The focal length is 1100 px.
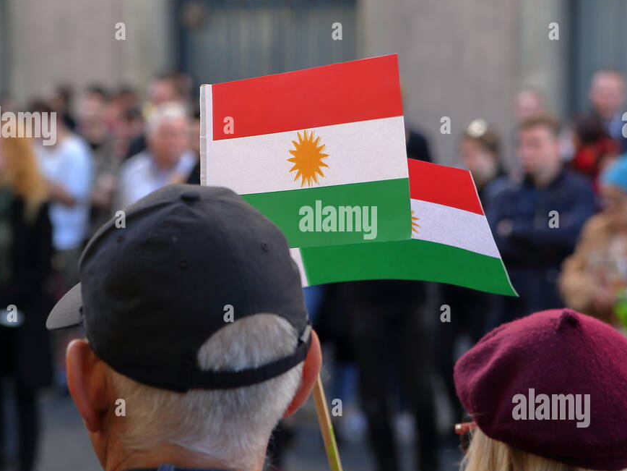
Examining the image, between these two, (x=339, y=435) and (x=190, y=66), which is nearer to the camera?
(x=339, y=435)

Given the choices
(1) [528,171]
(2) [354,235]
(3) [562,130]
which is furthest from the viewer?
(3) [562,130]

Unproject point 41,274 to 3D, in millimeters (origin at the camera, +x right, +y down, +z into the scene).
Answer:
(-1354, 195, 5525)

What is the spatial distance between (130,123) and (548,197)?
406 cm

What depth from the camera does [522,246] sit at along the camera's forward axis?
18.4ft

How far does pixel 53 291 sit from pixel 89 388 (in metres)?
4.28

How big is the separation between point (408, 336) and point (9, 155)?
2.20 metres

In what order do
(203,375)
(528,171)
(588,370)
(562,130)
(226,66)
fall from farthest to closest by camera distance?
(226,66), (562,130), (528,171), (588,370), (203,375)

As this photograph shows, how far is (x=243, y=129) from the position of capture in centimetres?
217

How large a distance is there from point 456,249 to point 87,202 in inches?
234

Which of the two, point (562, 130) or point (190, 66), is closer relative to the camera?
point (562, 130)

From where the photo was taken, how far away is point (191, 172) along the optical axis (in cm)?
493

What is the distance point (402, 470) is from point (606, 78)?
3.54m

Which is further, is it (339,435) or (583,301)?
(339,435)

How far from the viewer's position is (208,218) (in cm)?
147

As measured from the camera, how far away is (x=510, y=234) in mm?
5628

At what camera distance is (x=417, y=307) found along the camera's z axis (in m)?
5.49

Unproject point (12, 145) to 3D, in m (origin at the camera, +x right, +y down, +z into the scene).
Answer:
(-1.51, -0.45, 5.59)

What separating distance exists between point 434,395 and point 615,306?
1184 millimetres

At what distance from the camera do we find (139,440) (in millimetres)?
1432

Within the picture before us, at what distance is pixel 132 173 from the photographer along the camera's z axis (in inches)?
263

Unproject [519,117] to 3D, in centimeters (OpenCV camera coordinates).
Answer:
(153, -87, 817)

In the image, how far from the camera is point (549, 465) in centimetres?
169
